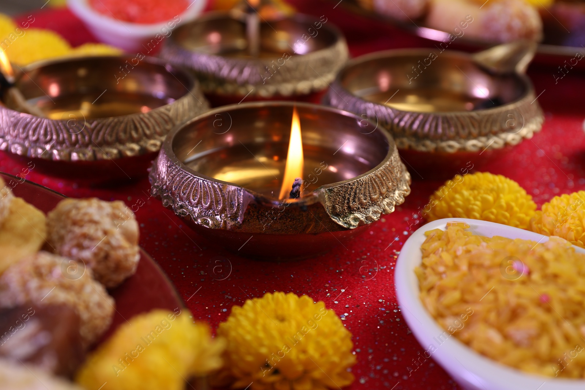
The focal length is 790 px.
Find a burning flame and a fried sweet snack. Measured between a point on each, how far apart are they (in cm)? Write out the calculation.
Burning flame: pixel (292, 157), depth ≈ 25.3 cm
Fried sweet snack: pixel (96, 237), depth ≈ 20.2 cm
Difference in the image plane ≈ 5.5 cm
Depth difference = 25.3 - 20.2 = 5.1 cm
Distance = √(difference in the image plane² + depth difference²) = √(5.5² + 5.1²) = 7.5 cm
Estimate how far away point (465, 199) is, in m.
0.26
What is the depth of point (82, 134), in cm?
26.4
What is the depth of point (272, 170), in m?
0.28
